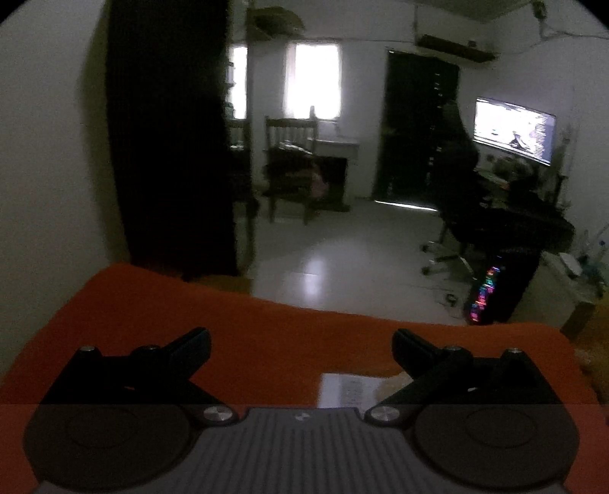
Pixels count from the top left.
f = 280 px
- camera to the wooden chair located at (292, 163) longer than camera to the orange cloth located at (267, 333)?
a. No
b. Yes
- b. Yes
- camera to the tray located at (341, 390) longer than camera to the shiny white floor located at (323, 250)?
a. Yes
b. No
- b. No
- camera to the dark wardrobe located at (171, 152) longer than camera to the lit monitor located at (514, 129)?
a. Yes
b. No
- b. No
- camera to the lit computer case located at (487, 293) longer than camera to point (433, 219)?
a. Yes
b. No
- b. No
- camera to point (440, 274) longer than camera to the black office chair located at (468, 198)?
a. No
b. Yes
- b. Yes
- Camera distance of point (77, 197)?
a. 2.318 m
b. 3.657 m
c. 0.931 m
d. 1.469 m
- c. 0.931 m
